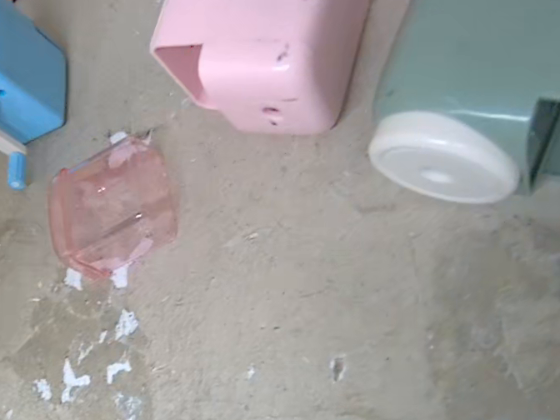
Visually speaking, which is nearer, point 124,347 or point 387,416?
point 387,416

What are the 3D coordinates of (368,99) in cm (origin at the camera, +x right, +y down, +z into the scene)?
(3.5, -4.3, 27.2)

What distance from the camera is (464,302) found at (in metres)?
0.228

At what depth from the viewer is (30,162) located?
0.349 metres

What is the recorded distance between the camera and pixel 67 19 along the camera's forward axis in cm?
37.9

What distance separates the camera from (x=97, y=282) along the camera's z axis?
0.296m

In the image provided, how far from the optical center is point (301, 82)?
9.15 inches

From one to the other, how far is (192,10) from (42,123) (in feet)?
0.453

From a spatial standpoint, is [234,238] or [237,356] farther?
[234,238]

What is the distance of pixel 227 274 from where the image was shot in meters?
0.268

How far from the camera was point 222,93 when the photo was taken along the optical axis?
24.8cm

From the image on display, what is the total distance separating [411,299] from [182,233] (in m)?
0.114

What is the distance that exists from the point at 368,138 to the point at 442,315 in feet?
0.257

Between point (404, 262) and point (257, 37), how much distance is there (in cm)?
10.1

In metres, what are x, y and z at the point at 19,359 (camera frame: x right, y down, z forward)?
(-0.152, 0.081, 0.299)

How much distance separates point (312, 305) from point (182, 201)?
88 millimetres

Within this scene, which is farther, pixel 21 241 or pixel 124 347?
pixel 21 241

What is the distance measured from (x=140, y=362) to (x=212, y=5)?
15.6 centimetres

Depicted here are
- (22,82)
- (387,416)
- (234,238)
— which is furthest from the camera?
(22,82)

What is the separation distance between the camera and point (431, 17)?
208mm

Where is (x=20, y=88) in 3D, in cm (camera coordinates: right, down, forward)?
(-14.8, -6.6, 30.8)

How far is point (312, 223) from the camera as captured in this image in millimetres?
261

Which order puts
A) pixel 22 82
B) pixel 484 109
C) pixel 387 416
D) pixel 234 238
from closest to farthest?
pixel 484 109 → pixel 387 416 → pixel 234 238 → pixel 22 82
